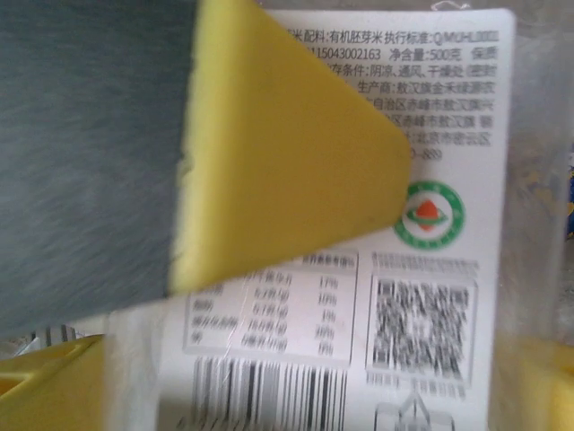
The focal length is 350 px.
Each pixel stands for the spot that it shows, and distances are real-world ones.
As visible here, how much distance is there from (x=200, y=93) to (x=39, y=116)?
0.063 ft

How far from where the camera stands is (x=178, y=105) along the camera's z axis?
0.130 ft

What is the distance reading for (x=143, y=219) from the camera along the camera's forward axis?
0.132 ft

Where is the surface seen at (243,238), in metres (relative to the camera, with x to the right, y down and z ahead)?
(-0.006, 0.003, 0.042)

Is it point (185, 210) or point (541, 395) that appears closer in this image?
point (185, 210)

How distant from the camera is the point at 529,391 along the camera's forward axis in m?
0.071

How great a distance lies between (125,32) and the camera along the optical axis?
0.040m

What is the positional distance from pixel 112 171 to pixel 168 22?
0.018 meters

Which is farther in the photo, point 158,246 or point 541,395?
point 541,395

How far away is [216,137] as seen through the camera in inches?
1.56

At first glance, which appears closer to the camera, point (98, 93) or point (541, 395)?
point (98, 93)

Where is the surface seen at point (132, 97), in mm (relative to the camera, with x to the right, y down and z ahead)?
(-18, -13, 40)

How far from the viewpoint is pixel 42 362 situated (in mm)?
74

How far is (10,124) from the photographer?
41mm

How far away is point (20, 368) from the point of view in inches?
2.82
